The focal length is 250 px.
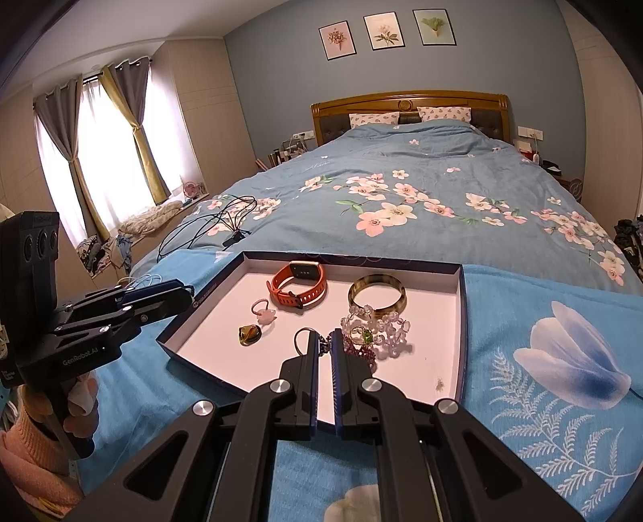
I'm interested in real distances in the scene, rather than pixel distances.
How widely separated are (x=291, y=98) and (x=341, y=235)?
237.1cm

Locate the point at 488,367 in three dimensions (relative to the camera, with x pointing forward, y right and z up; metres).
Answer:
(0.165, 0.140, -0.075)

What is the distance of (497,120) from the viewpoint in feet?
4.20

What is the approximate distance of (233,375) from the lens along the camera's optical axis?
21.6cm

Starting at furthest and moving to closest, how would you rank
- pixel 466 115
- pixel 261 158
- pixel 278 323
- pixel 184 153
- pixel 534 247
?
pixel 261 158
pixel 184 153
pixel 466 115
pixel 534 247
pixel 278 323

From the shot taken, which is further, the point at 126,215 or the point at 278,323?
the point at 126,215

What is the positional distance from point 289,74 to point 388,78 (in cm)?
101.9

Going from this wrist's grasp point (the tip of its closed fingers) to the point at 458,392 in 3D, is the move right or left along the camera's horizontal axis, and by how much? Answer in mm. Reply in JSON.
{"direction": "right", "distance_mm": 92}

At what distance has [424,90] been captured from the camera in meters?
1.49

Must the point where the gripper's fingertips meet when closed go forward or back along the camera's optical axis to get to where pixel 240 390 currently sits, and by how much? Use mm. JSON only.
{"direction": "forward", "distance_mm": 42}

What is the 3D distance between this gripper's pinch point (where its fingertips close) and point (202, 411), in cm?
7.7

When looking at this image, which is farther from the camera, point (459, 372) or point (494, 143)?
point (494, 143)

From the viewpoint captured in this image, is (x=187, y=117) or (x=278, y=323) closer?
(x=278, y=323)

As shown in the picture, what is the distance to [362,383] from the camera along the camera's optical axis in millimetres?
80

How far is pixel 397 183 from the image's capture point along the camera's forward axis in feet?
2.44

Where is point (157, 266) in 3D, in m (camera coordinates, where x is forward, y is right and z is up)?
(0.469, -0.375, 0.027)

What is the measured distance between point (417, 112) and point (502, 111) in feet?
2.44

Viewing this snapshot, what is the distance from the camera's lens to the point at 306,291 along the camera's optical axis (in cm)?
26.9

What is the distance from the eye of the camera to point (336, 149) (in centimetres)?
148.0

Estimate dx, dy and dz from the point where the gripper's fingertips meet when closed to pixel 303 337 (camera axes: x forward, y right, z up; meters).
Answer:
(0.112, -0.020, -0.023)

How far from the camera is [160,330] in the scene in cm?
29.0

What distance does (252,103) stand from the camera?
7.339ft

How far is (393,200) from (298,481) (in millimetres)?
605

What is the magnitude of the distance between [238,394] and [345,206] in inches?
19.30

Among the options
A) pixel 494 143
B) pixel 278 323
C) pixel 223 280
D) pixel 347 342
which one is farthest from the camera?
pixel 494 143

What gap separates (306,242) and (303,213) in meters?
0.11

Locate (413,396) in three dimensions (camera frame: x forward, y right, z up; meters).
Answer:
(0.167, 0.071, -0.092)
